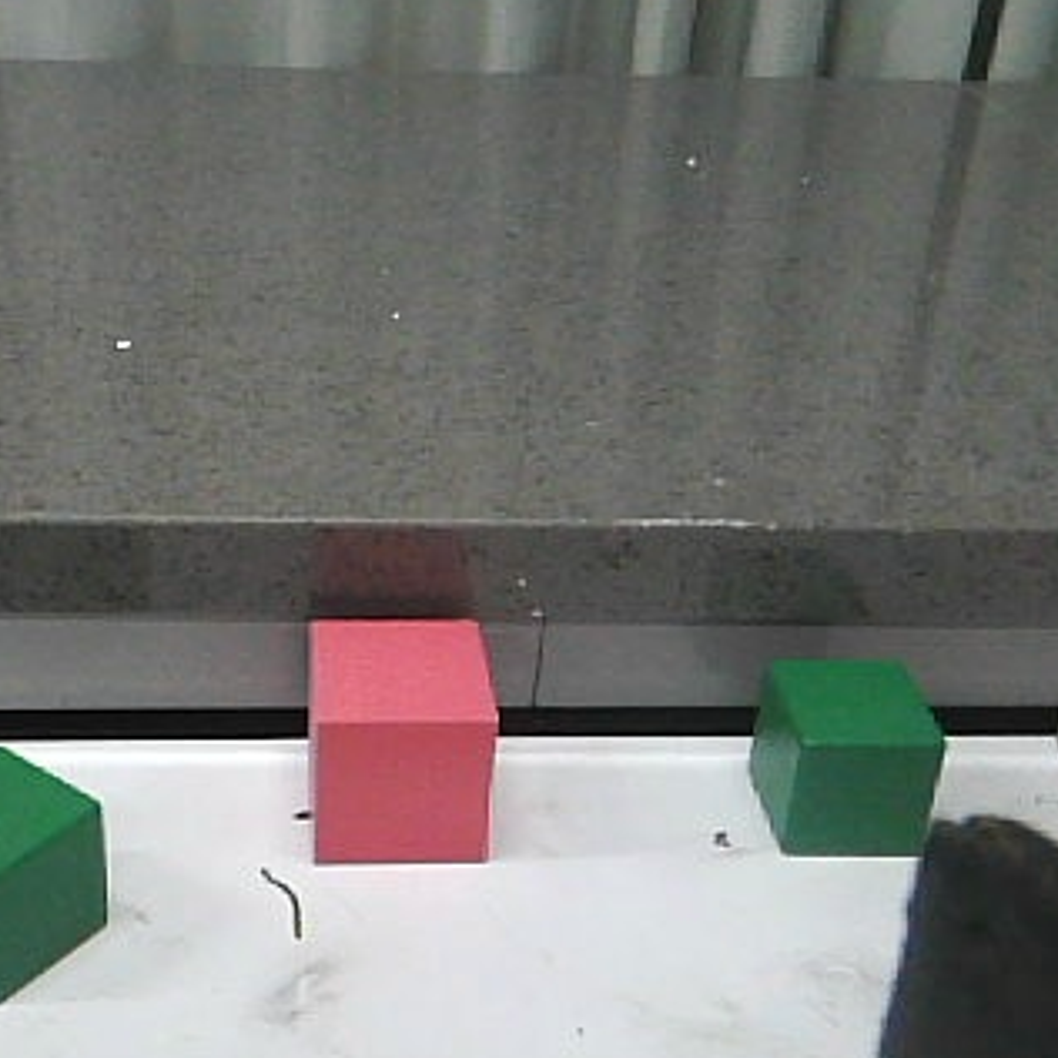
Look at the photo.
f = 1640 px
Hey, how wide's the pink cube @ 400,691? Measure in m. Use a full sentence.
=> The width of the pink cube @ 400,691 is 0.06m.
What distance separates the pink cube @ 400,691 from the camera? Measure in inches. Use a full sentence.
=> From the viewpoint of this photo, the pink cube @ 400,691 is 21in away.
